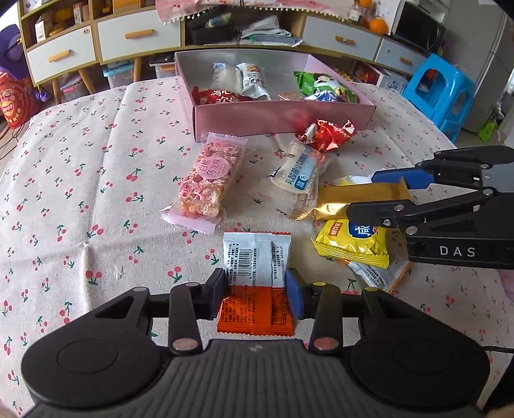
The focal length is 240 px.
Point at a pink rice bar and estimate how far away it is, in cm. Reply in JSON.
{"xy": [209, 180], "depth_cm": 18.1}
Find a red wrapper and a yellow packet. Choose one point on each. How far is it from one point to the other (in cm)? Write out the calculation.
Red wrapper: pixel (326, 133), depth ≈ 24.5 cm
Yellow packet: pixel (353, 244), depth ≈ 16.5 cm
Difference in the image plane ≈ 11.3 cm
Depth difference = 24.5 - 16.5 = 8.0 cm
Total distance = sqrt(difference in the image plane^2 + depth difference^2) = sqrt(11.3^2 + 8.0^2) = 13.8 cm
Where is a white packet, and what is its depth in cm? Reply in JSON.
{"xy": [376, 273], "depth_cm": 16.8}
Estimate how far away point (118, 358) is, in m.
0.05
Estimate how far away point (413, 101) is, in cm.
104.7
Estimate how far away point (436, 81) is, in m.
1.03
